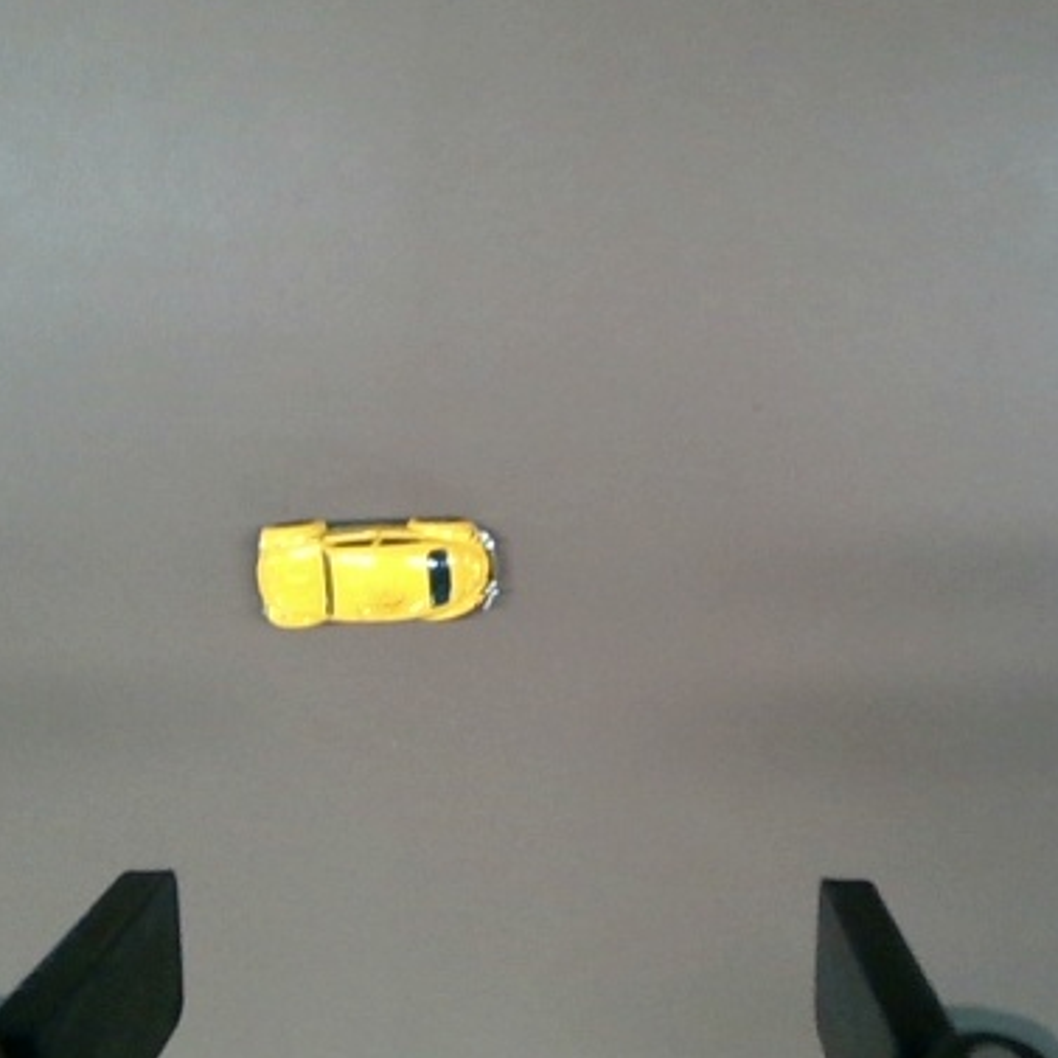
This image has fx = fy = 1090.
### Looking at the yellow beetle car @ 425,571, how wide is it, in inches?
About 1.7 in.

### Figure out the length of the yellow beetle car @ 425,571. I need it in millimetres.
About 105 mm.

